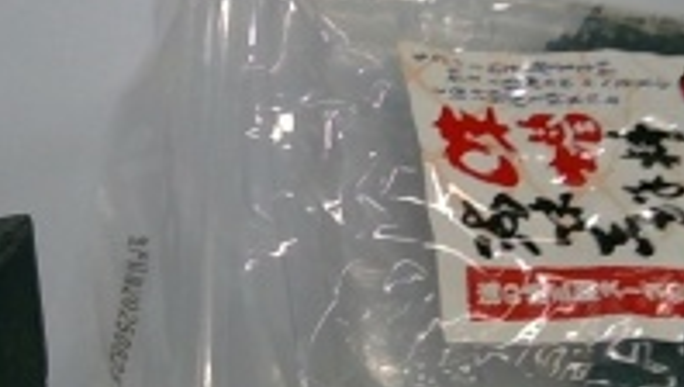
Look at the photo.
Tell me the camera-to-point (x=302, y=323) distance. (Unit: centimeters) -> 18.4 cm
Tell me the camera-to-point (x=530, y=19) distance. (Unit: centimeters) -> 28.4 cm
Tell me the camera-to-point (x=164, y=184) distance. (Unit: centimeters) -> 20.0 cm
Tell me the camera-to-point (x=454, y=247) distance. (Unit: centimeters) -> 18.0 cm
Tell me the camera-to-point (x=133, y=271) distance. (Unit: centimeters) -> 18.2 cm
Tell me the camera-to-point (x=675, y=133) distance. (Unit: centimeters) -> 22.0 cm
